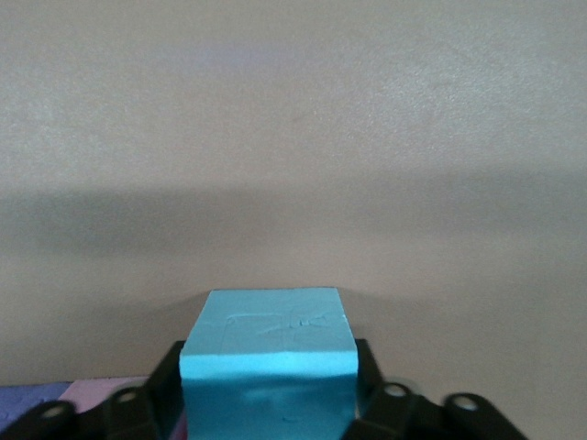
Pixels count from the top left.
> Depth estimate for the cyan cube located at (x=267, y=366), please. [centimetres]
11.9 centimetres
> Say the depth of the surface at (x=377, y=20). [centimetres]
15.5 centimetres
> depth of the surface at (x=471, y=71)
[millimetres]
160 millimetres
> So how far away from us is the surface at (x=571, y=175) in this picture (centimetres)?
17.0 centimetres
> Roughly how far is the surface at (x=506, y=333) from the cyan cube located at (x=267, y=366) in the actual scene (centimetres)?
13.6 centimetres
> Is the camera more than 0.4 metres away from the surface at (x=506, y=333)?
nope
